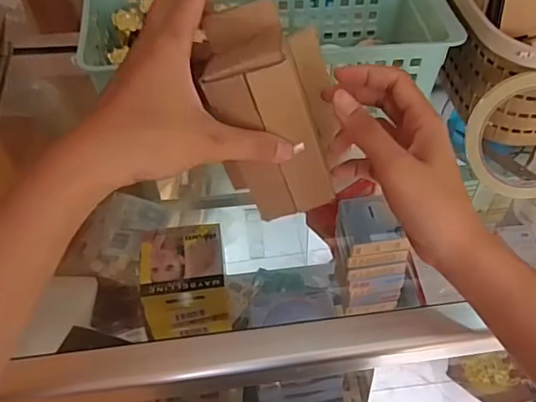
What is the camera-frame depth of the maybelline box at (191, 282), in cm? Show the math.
Opposite edges: (183, 226), (183, 338)
Actual size across the view ≈ 12.1 cm
Size in the image = 338 - 226 = 112 px
Focal length ≈ 510 px
Depth = focal length · actual size / size in the image = 510 · 12.1 / 112 = 55.1 cm
